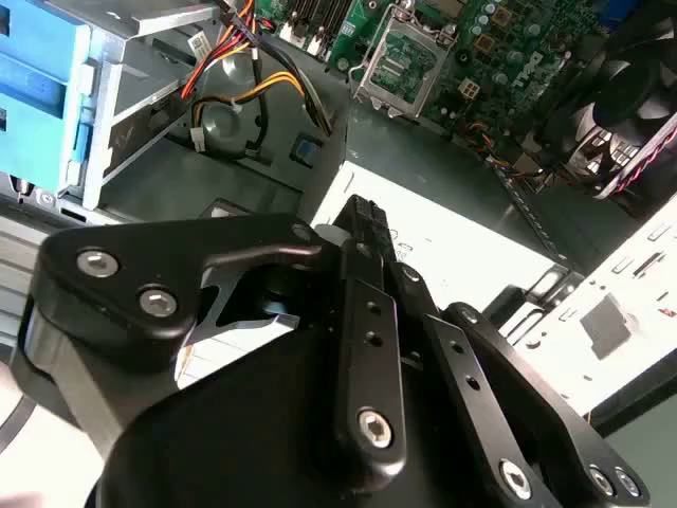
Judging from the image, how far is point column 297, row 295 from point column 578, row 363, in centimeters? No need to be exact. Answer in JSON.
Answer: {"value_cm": 50}
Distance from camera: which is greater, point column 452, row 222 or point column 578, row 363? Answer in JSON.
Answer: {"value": "point column 578, row 363"}
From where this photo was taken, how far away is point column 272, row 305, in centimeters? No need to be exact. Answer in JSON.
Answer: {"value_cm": 11}
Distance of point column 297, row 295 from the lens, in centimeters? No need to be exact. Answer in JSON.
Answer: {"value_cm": 12}
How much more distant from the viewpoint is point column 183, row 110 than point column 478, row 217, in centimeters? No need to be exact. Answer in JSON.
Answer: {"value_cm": 9}
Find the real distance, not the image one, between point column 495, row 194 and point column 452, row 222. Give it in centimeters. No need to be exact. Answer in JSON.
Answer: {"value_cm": 8}
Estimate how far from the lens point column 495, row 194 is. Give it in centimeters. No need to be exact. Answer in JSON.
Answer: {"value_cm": 28}
